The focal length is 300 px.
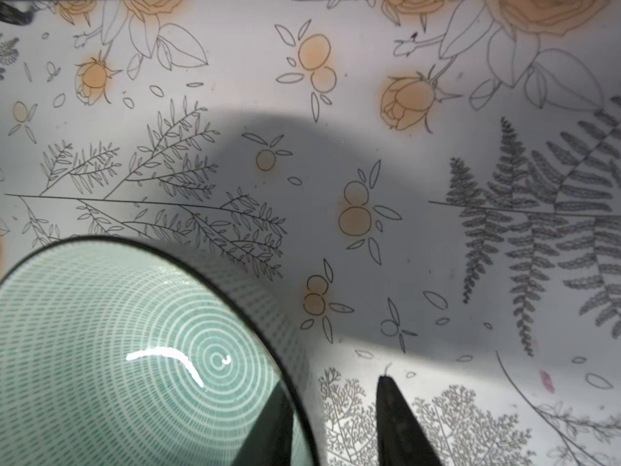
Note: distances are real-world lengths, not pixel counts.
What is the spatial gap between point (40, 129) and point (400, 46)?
17.2 centimetres

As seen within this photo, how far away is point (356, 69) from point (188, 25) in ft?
0.239

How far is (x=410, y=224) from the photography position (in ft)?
0.368

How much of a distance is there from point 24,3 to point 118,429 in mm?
181

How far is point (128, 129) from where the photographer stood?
0.142m

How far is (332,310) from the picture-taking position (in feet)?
0.416

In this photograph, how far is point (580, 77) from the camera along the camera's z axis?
0.295 feet

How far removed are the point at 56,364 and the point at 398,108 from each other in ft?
0.479

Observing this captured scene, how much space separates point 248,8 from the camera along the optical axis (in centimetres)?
11.8

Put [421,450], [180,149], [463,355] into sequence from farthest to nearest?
1. [180,149]
2. [463,355]
3. [421,450]

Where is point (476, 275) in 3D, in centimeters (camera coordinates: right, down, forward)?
(6.1, 1.5, 10.8)

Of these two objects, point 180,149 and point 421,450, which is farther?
point 180,149

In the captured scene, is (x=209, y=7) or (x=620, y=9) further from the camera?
(x=209, y=7)

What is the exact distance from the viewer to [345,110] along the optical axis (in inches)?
4.44

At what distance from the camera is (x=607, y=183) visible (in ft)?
0.302

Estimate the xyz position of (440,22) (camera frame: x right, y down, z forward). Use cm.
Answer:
(4.5, -6.7, 9.9)

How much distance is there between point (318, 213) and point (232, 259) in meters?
0.044

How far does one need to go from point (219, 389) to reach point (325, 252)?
0.226 feet

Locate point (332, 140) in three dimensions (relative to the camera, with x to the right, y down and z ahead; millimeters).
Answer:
(9, -34, 116)

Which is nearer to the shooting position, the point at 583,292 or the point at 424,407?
the point at 583,292

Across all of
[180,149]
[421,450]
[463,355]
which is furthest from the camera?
[180,149]

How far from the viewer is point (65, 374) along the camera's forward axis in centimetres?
11.4

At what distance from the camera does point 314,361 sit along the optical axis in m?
0.133
